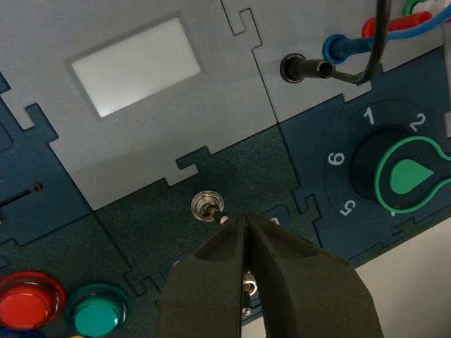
Query: Along whichever side is longest, how long is the white display (millimeters)? Number only.
Result: 49
Query: Taking depth into account, what's the distance between the green-pointer knob at pixel [414, 177] and the top switch at pixel [205, 206] (millimeters)? Number only.
Result: 109
Query: Depth reading at the green-pointer knob (millimeters)? Number only.
Result: 156
